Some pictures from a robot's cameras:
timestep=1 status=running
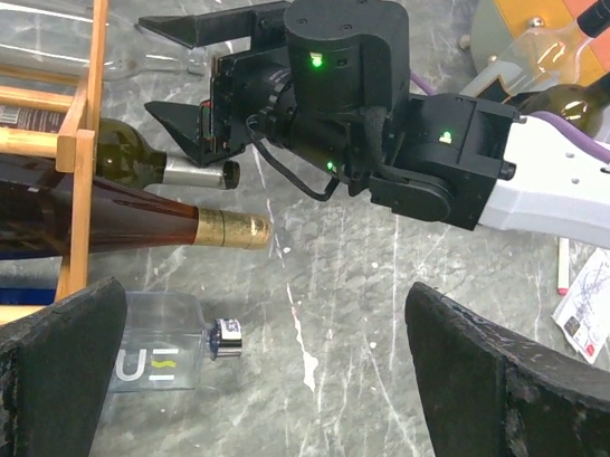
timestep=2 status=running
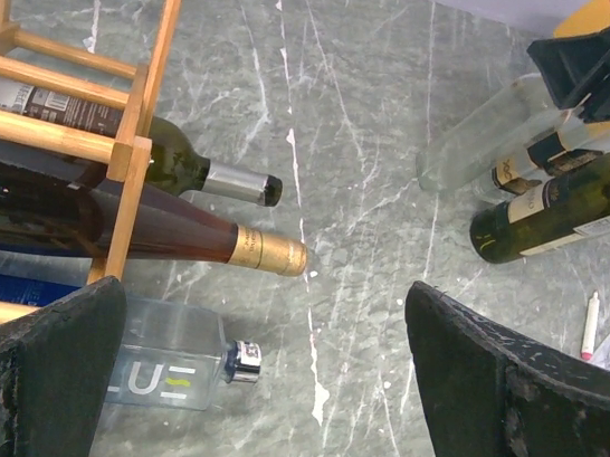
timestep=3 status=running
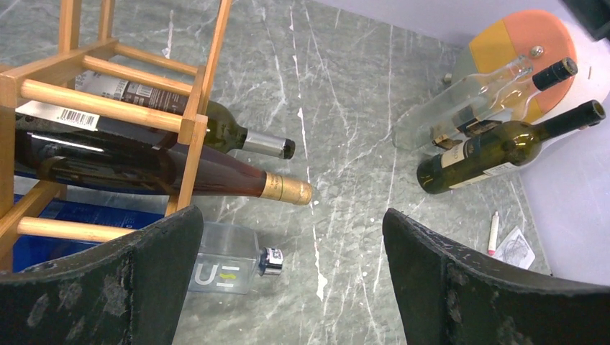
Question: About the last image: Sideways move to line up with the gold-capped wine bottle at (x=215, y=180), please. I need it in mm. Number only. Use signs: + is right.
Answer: -82

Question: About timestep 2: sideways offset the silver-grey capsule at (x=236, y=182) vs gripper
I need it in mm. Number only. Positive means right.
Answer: -37

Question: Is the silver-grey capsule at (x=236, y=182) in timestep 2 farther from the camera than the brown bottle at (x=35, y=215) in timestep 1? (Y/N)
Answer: Y

